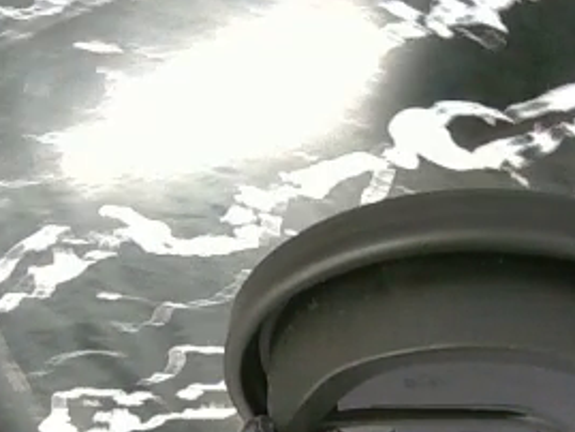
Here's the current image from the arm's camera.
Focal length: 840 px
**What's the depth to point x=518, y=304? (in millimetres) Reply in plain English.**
132 mm from the camera.

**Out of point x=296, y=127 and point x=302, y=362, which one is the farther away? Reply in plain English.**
Point x=296, y=127 sits farther back.

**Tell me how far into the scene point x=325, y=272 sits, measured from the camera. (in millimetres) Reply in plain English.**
Somewhere near 139 mm.

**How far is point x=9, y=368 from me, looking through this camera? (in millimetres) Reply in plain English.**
That's 325 mm.

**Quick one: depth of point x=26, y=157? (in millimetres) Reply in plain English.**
Around 296 mm.

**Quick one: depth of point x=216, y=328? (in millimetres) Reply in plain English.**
Roughly 303 mm.

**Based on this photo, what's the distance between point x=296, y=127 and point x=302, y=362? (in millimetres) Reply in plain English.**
Looks like 148 mm.

